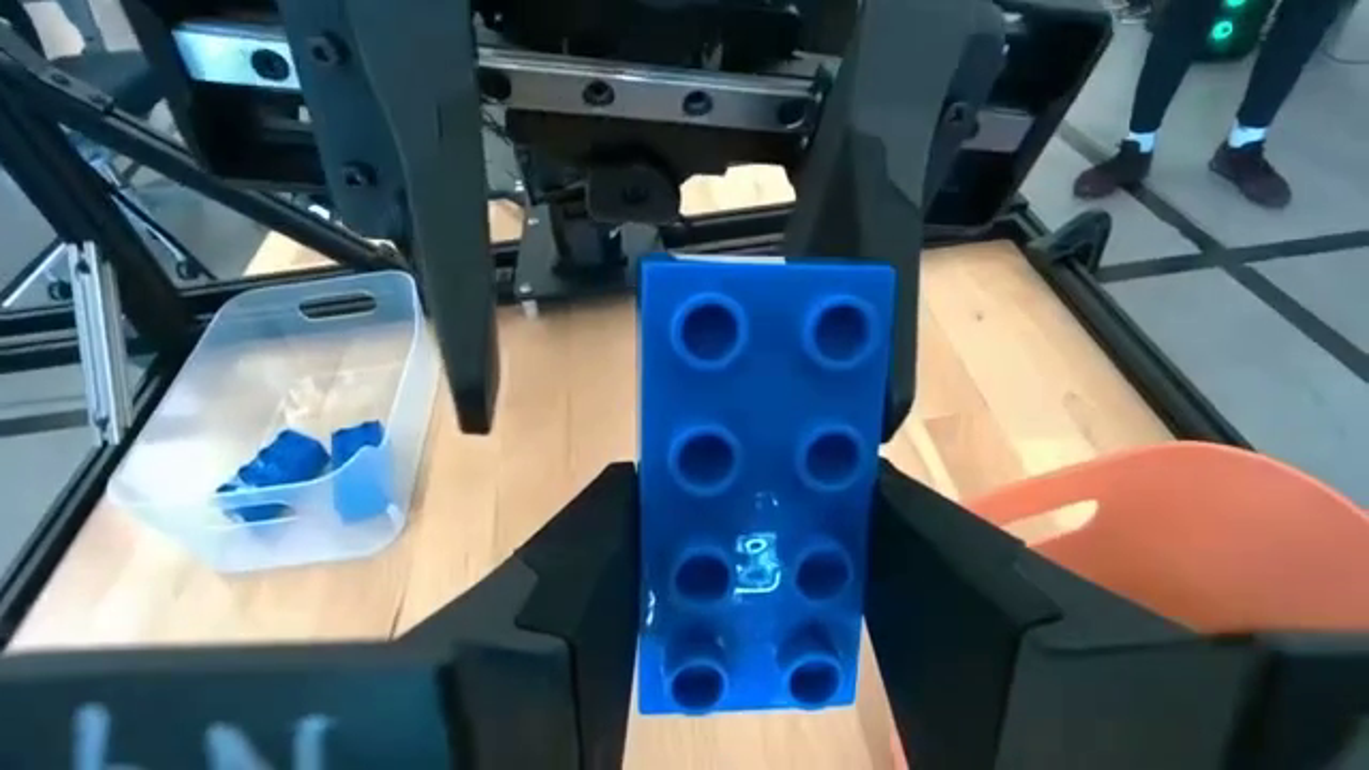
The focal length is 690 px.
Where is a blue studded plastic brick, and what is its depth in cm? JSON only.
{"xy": [762, 330], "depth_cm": 8.6}
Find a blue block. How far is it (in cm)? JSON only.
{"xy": [364, 495], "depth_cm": 39.0}
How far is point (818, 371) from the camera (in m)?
0.088
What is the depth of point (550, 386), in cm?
50.9
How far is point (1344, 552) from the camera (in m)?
0.252
